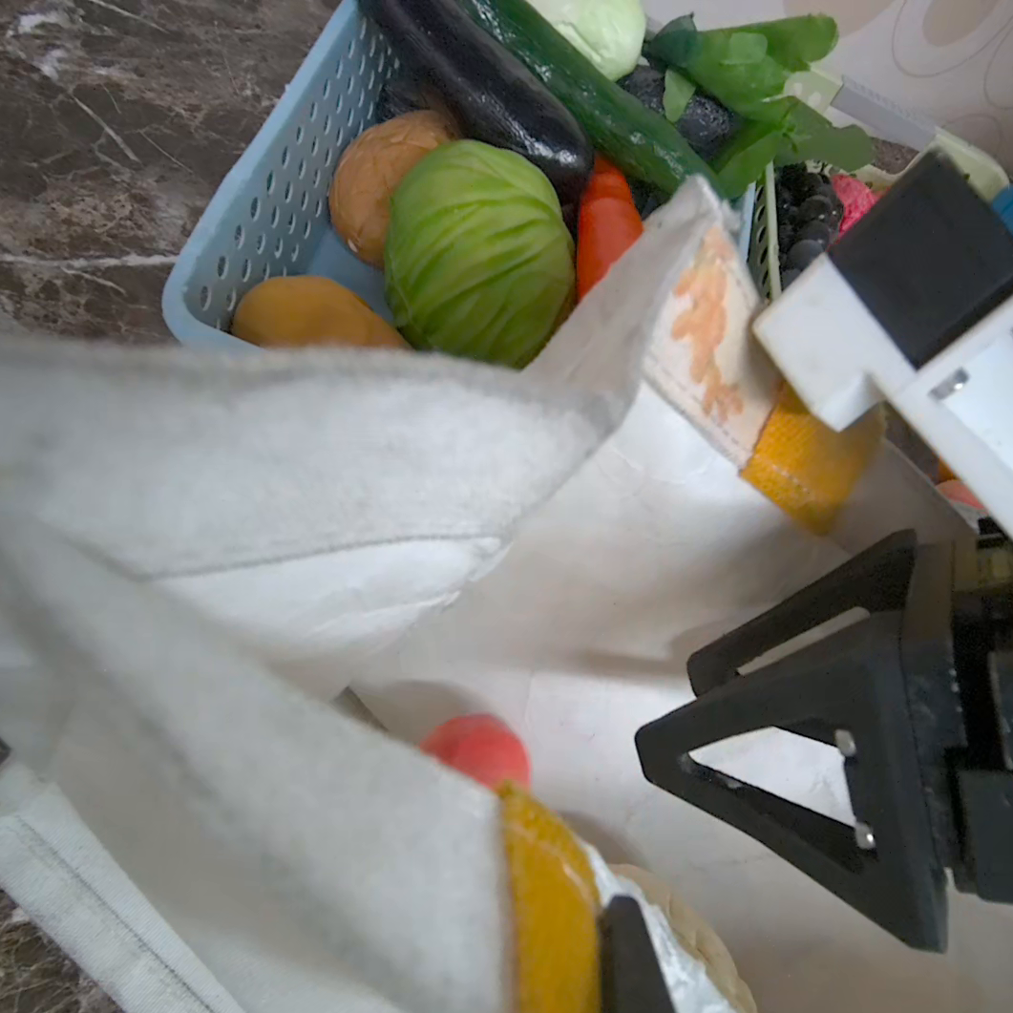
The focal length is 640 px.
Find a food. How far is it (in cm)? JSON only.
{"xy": [479, 241], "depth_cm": 25.4}
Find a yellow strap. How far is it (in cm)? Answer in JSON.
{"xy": [549, 869], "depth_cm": 8.3}
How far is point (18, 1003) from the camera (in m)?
0.21
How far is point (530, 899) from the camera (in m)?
0.08
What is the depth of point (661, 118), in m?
0.33
